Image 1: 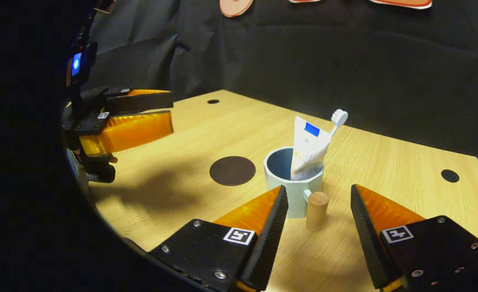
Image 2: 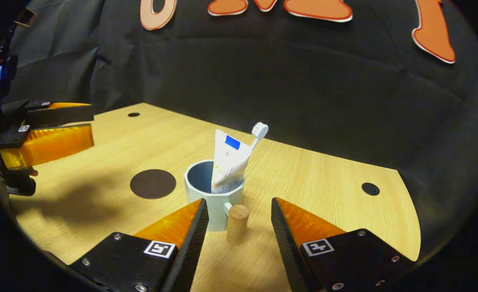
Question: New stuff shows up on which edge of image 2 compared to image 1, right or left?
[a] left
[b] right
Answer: b

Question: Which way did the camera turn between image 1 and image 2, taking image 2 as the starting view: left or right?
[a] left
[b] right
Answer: a

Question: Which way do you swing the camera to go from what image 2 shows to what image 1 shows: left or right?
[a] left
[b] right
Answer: a

